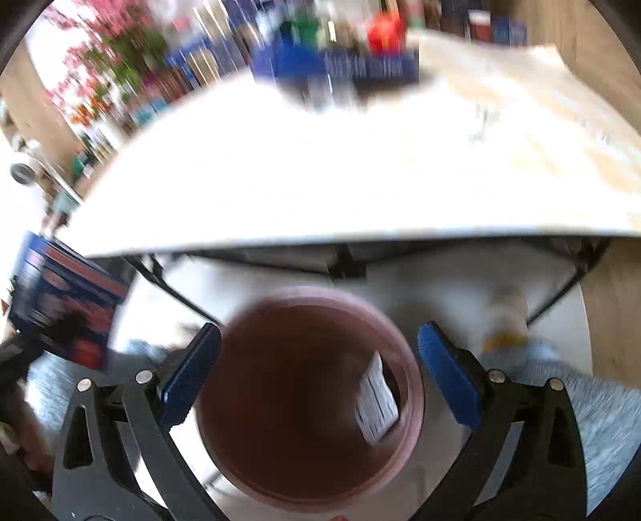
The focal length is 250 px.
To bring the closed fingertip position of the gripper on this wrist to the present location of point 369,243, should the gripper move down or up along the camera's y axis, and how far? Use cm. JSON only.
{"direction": "up", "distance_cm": 4.3}

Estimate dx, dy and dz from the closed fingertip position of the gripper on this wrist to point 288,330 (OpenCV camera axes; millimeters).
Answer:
(-48, 71, 219)

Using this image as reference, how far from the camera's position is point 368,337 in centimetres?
30.9

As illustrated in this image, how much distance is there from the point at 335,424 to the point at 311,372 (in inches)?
4.26

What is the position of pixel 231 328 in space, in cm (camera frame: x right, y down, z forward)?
(-11.3, 8.9, 28.7)

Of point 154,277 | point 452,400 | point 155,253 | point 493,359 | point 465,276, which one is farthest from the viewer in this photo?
point 465,276

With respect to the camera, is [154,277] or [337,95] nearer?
[337,95]

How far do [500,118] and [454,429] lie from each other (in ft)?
1.89

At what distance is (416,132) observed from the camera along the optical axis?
0.14 m

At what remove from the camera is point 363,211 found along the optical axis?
0.391ft

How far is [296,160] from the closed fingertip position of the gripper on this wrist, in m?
0.11

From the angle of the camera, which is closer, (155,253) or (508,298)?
(155,253)

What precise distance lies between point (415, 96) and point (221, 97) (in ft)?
1.15

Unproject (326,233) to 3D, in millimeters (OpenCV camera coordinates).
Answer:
(3, -11, 118)

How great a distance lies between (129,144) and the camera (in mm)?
477

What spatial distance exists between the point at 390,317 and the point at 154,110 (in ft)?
3.26

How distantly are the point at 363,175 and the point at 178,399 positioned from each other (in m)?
0.14

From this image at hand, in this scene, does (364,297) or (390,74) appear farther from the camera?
(364,297)

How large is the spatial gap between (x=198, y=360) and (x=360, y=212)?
0.10 meters

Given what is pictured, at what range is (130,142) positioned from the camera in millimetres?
490

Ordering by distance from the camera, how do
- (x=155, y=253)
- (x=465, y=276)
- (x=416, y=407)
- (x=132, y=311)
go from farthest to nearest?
(x=132, y=311) → (x=465, y=276) → (x=416, y=407) → (x=155, y=253)

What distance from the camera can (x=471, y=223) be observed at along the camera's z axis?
0.10 meters

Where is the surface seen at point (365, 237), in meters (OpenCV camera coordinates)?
(0.021, -0.009, 0.113)

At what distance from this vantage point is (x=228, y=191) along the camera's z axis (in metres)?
0.16

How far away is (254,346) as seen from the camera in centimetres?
32.9

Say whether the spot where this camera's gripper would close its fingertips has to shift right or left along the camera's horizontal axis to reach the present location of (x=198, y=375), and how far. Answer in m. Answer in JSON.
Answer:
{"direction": "left", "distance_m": 0.049}

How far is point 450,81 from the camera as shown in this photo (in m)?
0.19
